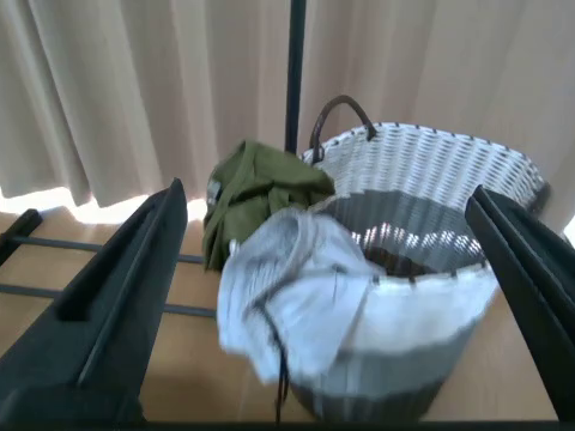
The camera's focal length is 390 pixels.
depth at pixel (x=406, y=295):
418 millimetres
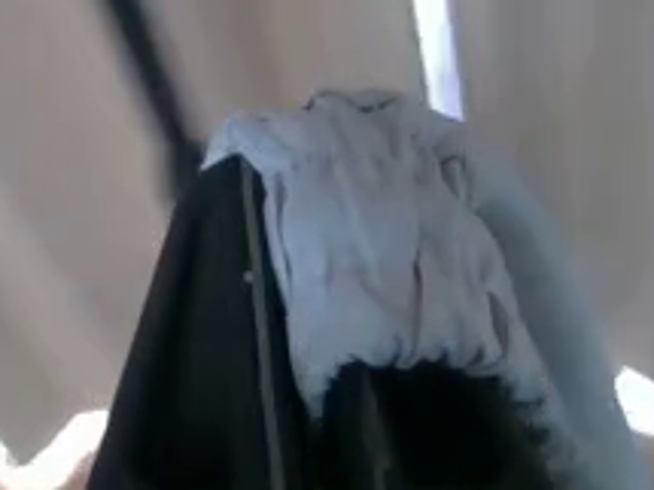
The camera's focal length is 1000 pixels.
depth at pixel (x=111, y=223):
956 millimetres
